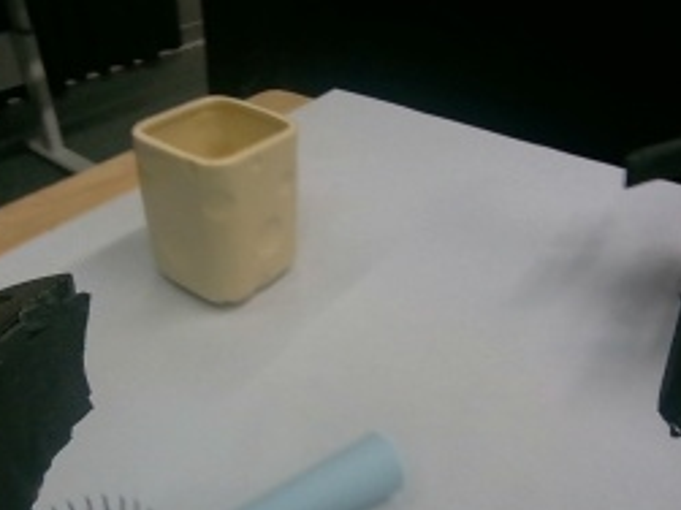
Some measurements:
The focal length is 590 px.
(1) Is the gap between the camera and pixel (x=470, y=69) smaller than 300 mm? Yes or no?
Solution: no
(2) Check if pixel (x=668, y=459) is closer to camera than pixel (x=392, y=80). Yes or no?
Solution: yes
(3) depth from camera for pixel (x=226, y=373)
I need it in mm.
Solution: Roughly 349 mm.
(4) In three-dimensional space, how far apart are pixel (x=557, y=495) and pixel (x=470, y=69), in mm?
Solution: I get 585 mm.
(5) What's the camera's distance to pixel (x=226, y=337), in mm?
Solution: The camera is 373 mm from pixel (x=226, y=337).
